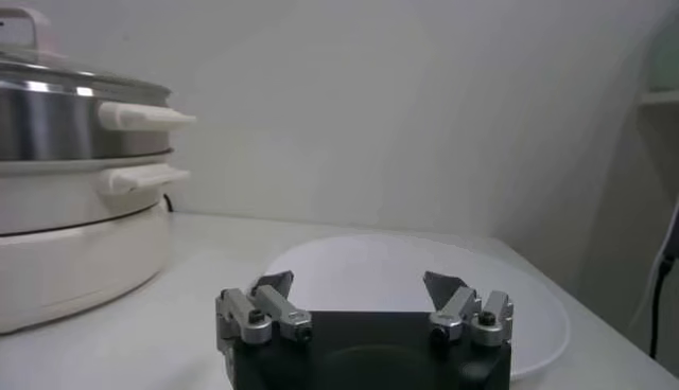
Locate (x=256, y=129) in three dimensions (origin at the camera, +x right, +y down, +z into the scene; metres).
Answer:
(-0.164, -0.126, 0.655)

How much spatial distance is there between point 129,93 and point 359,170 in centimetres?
41.1

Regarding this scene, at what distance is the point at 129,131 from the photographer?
13.17 inches

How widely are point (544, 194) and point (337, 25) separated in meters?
0.500

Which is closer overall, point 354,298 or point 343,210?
point 354,298

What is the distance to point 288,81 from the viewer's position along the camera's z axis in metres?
0.634

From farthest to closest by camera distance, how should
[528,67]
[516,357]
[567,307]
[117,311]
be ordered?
1. [528,67]
2. [567,307]
3. [117,311]
4. [516,357]

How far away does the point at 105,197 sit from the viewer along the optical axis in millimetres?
320

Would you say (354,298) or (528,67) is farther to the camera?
(528,67)

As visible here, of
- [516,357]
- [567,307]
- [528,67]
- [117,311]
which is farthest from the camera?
[528,67]

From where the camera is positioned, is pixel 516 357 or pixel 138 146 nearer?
pixel 516 357

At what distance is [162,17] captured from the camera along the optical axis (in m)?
0.626

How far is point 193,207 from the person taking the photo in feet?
2.268

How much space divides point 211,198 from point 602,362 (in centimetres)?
63.8

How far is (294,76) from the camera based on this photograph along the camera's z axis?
24.85 inches

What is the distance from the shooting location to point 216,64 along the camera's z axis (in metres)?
0.635

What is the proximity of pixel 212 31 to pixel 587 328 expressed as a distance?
715mm

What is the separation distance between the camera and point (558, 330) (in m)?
0.309

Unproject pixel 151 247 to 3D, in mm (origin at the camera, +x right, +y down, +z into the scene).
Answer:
(-216, 57, 388)

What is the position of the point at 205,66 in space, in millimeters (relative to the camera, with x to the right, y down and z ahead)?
(-255, -240, 637)

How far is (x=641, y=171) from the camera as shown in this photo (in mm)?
650

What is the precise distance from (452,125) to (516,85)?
0.131 meters

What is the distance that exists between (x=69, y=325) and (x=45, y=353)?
0.127ft
